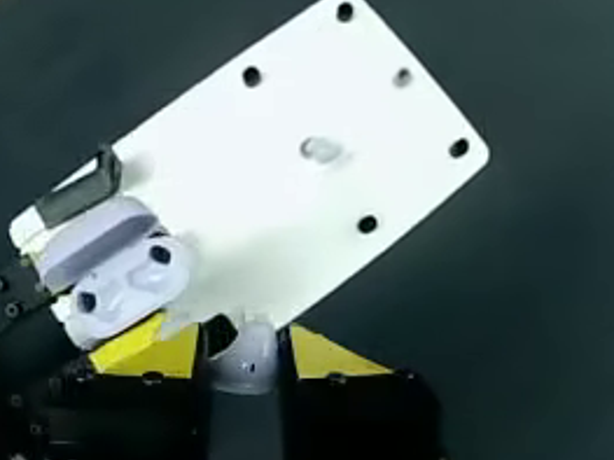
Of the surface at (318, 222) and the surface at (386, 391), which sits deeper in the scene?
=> surface at (318, 222)
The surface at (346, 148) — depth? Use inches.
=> 12.3
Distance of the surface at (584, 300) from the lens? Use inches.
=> 12.8
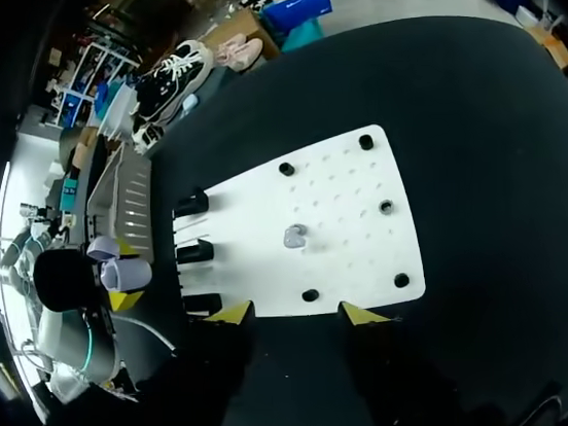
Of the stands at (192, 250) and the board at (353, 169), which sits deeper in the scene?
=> stands
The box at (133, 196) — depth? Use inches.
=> 12.9
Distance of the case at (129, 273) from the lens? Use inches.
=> 4.8
